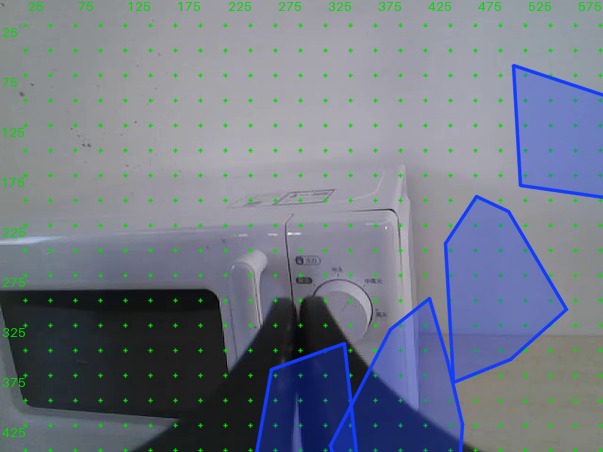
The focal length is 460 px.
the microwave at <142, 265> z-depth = 387 mm
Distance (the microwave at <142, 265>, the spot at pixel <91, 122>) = 430 mm
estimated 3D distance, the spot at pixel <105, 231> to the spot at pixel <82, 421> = 194 mm
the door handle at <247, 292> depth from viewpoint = 329 mm
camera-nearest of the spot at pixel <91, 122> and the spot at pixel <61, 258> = the spot at pixel <61, 258>
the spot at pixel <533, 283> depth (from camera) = 632 mm
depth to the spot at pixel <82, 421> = 447 mm
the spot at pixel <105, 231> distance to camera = 401 mm
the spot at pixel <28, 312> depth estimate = 443 mm
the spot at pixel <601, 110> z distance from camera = 559 mm
